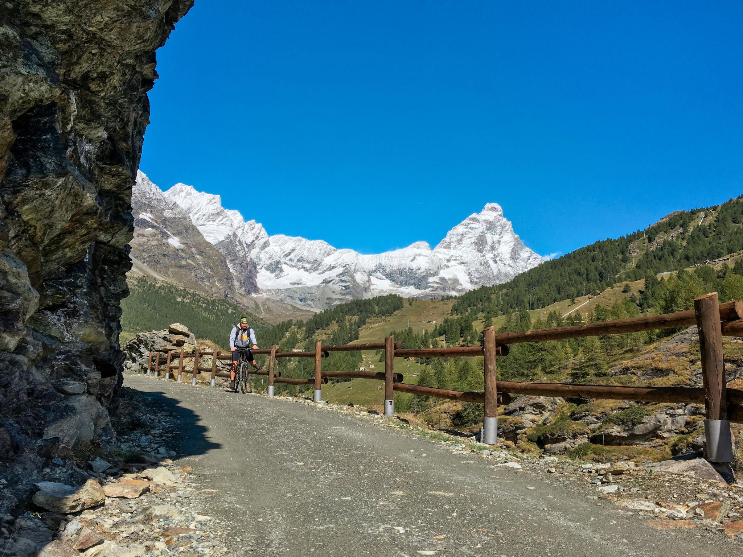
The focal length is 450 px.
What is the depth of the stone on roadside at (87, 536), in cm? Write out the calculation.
Edge pixels: (80, 530), (101, 542)
Physical span: about 22.6 cm
Apparent span = sqrt((101 - 80)^2 + (542 - 530)^2) = 24 px
Depth = focal length * physical span / apparent span = 450 * 22.6 / 24 = 423.8 cm
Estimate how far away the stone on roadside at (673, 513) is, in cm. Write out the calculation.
Edge pixels: (661, 511), (687, 513)
Physical span: about 30.1 cm
Apparent span = sqrt((687 - 661)^2 + (513 - 511)^2) = 26 px
Depth = focal length * physical span / apparent span = 450 * 30.1 / 26 = 521.0 cm
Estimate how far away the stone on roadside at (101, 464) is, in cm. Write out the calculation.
Edge pixels: (91, 470), (108, 461)
Physical span: about 25.4 cm
Apparent span = sqrt((108 - 91)^2 + (470 - 461)^2) = 19 px
Depth = focal length * physical span / apparent span = 450 * 25.4 / 19 = 601.6 cm
